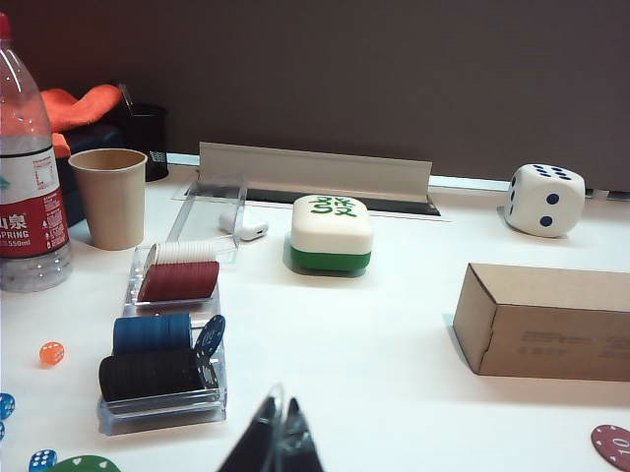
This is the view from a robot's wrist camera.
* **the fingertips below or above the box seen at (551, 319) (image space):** below
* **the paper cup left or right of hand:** left
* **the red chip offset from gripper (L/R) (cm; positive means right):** 21
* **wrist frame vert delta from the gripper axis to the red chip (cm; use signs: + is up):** -19
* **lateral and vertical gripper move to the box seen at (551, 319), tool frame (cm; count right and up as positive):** (18, -14)
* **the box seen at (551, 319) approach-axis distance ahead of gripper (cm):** 20
